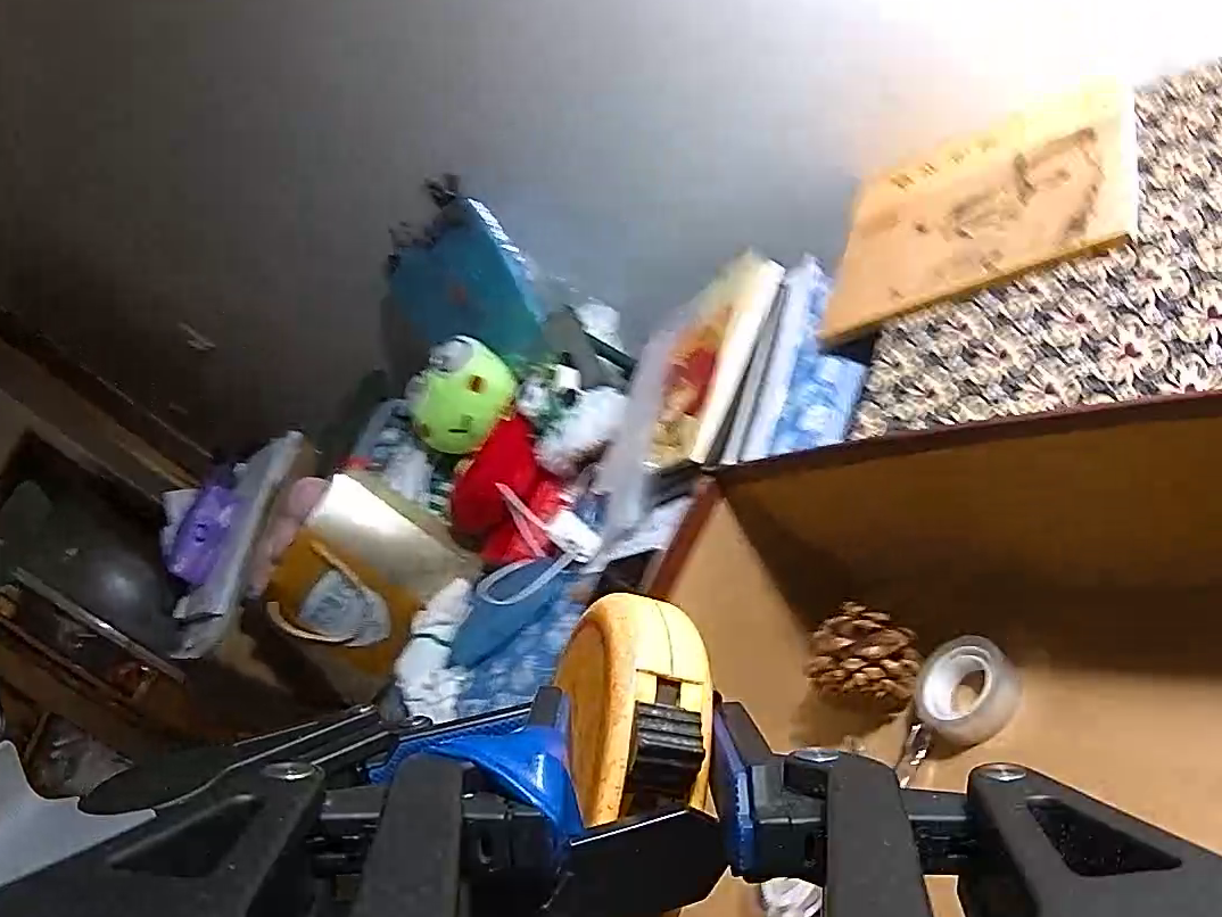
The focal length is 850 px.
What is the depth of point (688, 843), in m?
0.115
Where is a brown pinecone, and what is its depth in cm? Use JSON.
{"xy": [867, 657], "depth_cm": 33.4}
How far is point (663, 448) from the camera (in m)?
0.659
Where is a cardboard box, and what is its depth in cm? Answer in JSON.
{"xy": [1221, 589], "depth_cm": 26.0}
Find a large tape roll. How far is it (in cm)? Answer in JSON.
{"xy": [974, 661], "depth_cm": 32.3}
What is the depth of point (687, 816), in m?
0.115
